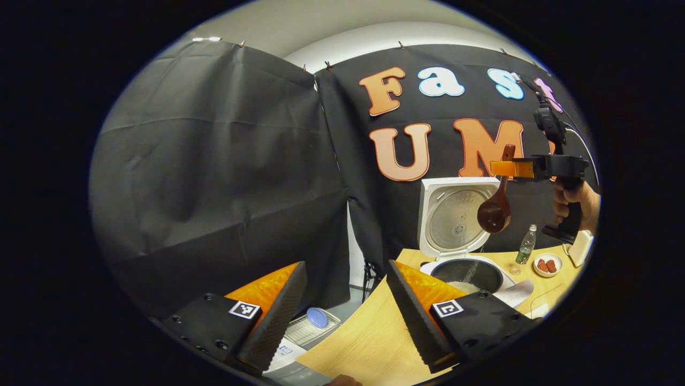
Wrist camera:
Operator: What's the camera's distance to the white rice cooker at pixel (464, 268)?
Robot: That's 38cm.
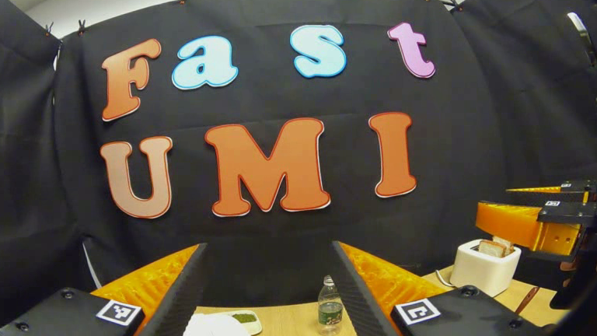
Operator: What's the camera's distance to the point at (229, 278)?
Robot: That's 69cm.
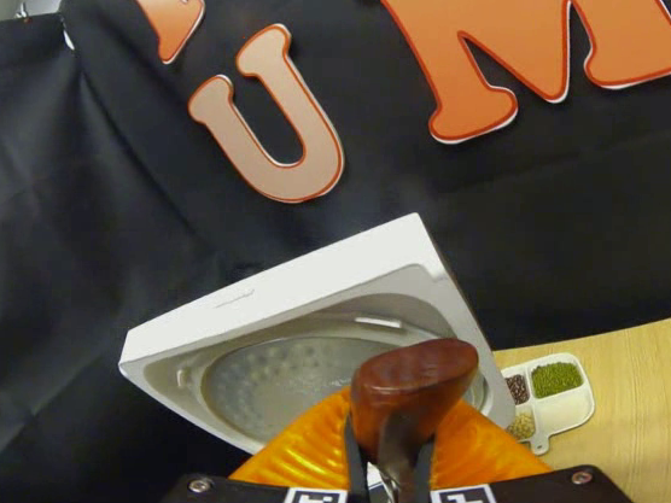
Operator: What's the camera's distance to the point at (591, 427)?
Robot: That's 37cm.
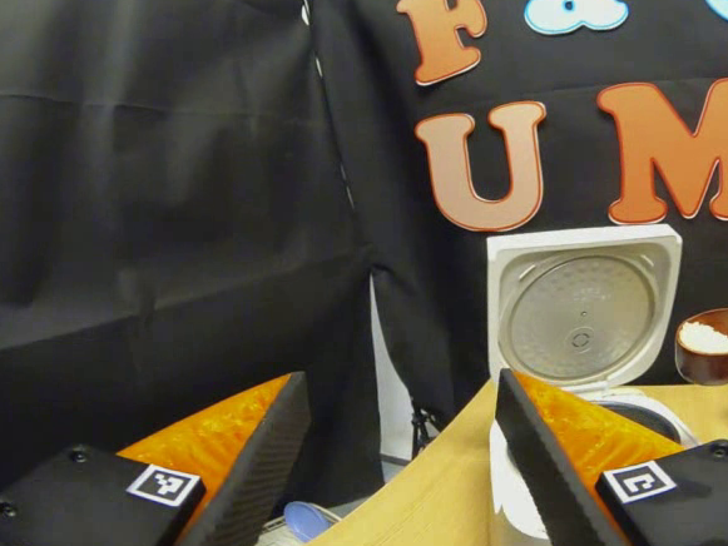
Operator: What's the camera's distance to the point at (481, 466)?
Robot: That's 56cm.
